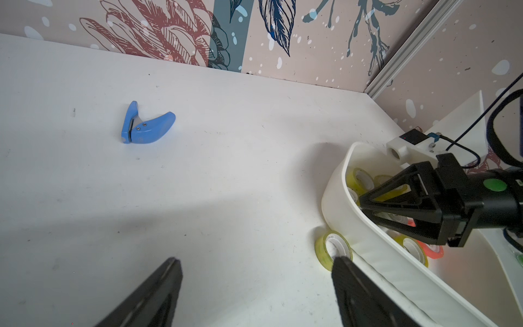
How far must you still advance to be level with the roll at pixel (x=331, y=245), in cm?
about 10.7 cm
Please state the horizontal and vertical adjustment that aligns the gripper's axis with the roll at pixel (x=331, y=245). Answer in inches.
right by 3.8 in / down by 4.6 in
